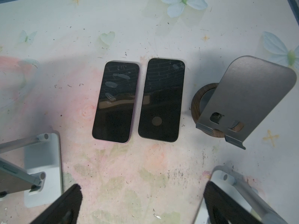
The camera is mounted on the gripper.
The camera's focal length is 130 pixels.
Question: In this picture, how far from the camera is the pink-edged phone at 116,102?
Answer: Around 23.5 centimetres.

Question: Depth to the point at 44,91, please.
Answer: Around 25.2 centimetres.

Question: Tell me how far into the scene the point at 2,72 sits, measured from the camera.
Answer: Around 26.3 centimetres.

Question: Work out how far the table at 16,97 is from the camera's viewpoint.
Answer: Around 24.9 centimetres.

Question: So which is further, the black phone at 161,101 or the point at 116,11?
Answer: The point at 116,11.

